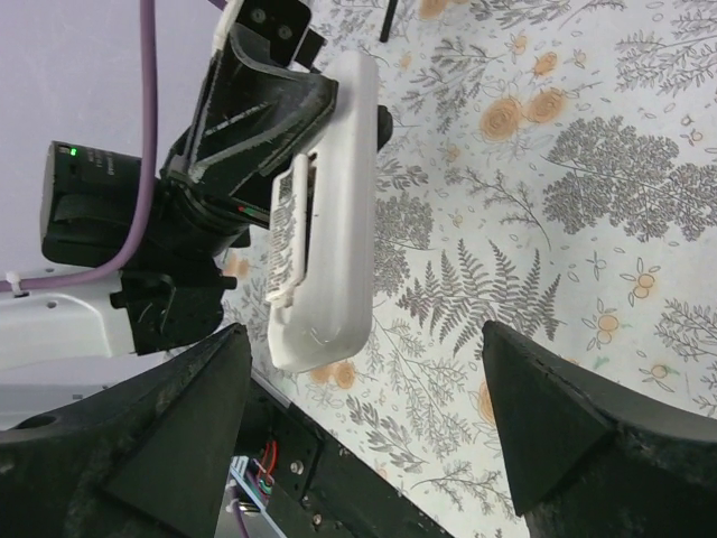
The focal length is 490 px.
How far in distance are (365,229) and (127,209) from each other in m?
0.198

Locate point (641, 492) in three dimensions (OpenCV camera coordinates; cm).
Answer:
(3.7, 2.9, 6.2)

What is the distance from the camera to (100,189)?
291 mm

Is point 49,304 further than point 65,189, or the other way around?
point 49,304

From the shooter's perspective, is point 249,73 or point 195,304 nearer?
point 249,73

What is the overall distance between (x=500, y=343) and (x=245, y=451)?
18.50 inches

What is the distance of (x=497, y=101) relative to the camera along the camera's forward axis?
1.396 ft

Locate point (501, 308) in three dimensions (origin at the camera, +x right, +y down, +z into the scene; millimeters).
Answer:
(114, 32, 384)

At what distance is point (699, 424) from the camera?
0.070 metres

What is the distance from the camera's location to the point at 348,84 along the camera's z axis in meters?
0.192

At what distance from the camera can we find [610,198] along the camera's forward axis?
34.0 centimetres

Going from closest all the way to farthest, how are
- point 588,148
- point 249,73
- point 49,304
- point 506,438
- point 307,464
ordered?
point 506,438 < point 249,73 < point 49,304 < point 588,148 < point 307,464

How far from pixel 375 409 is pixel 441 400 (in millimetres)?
76

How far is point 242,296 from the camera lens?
66.2 cm

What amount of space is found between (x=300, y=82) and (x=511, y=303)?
25.5 cm

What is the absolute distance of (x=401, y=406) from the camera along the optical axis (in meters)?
0.433

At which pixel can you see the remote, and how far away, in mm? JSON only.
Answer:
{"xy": [328, 224], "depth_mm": 166}

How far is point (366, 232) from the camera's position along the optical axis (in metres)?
0.167
